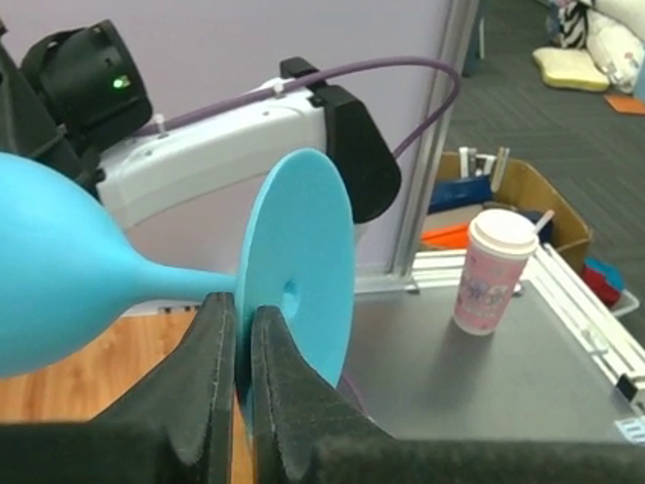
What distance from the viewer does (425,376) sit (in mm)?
897

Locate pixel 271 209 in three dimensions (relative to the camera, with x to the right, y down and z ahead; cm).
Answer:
(-1.2, -0.7, 14.5)

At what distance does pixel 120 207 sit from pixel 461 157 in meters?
1.80

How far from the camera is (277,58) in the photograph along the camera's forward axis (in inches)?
32.02

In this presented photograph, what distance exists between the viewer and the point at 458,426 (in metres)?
0.83

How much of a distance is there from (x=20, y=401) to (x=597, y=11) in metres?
4.42

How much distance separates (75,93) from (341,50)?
1.649 ft

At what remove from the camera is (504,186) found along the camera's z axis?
84.63 inches

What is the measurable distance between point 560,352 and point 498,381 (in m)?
0.12

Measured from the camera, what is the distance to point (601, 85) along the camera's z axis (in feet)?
13.49

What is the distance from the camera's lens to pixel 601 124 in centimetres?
376.0

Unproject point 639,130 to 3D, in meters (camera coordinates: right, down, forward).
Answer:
(1.693, -0.607, 3.739)

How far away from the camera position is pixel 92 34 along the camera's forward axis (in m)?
0.39

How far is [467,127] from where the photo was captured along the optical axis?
351.7cm

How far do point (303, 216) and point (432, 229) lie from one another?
1.73 metres

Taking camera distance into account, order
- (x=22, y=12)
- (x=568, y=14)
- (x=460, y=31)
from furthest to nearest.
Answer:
(x=568, y=14) → (x=460, y=31) → (x=22, y=12)

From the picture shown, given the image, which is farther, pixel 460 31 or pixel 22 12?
pixel 460 31

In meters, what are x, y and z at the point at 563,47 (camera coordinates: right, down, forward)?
(1.569, -1.281, 4.496)

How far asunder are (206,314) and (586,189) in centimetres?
324.6

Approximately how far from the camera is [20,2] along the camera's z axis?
2.257 ft

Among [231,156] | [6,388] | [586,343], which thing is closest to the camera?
[231,156]

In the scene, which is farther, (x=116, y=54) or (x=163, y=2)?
(x=163, y=2)

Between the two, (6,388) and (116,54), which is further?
(6,388)
